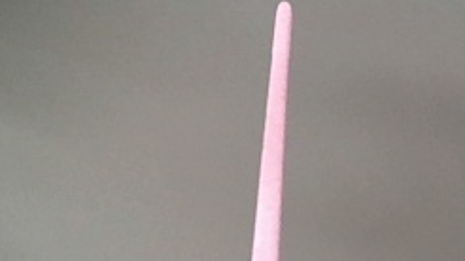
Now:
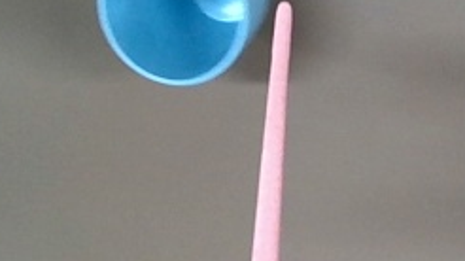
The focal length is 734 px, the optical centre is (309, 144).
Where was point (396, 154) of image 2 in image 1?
[112, 40]
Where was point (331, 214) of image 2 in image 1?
[53, 76]
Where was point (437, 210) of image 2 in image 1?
[136, 95]
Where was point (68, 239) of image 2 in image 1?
out of view
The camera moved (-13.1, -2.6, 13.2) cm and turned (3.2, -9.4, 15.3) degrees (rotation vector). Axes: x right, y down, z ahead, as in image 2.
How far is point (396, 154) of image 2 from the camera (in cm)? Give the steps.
Same point in image 1: (112, 40)
Lens distortion: small
Without the rotation = (112, 40) rotated by (-3.2, 9.4, -15.3) degrees = (222, 122)
Parallax in x = 222 - 396 = -174 px
Pixels from centre = 222 - 309 = -87 px
Depth = (focal length * move right - pixels from centre * move ahead) / parallax = (734 * (-13.1) - (-87) * 13.2) / (-174) = (-9615.4 - (-1148.4)) / (-174) = -8467 / (-174) = 48.7 cm
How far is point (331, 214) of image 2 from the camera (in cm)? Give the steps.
Same point in image 1: (53, 76)
Lens distortion: small
Without the rotation = (53, 76) rotated by (-3.2, 9.4, -15.3) degrees = (178, 170)
Parallax in x = 178 - 331 = -153 px
Pixels from centre = 178 - 309 = -131 px
Depth = (focal length * move right - pixels from centre * move ahead) / parallax = (734 * (-13.1) - (-131) * 13.2) / (-153) = (-9615.4 - (-1729.2)) / (-153) = -7886.2 / (-153) = 51.5 cm
